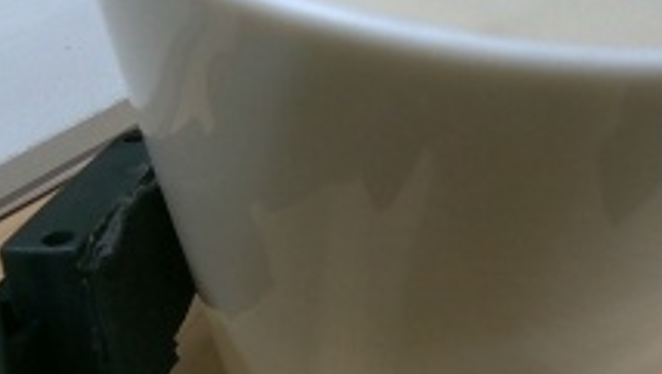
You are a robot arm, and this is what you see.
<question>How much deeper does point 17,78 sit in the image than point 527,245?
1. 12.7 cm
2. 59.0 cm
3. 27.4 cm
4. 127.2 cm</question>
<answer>1. 12.7 cm</answer>
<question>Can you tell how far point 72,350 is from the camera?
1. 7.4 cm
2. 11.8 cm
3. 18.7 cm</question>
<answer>1. 7.4 cm</answer>
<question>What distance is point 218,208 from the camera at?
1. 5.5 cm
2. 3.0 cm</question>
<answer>1. 5.5 cm</answer>
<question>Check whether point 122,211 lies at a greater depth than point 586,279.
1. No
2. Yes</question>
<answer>2. Yes</answer>
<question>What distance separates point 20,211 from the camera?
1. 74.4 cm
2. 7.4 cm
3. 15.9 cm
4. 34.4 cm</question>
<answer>3. 15.9 cm</answer>
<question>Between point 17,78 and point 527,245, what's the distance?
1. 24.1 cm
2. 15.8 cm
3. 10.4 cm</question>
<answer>2. 15.8 cm</answer>
